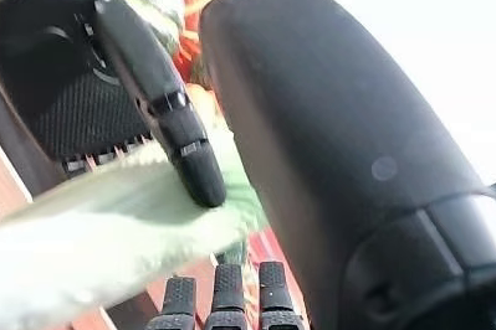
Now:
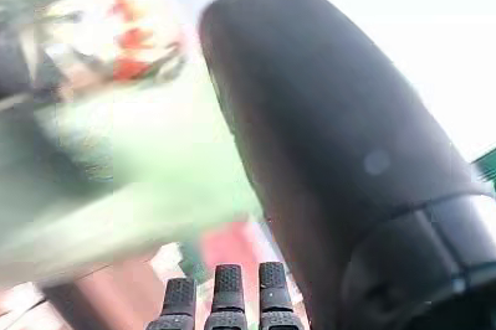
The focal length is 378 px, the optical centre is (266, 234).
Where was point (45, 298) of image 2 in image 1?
hidden
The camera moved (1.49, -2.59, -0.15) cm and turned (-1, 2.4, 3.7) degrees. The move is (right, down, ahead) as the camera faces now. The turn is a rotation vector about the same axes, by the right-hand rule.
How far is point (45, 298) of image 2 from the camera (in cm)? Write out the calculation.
Match in image 1: hidden, so can't triangulate
Depth ≈ 48.8 cm
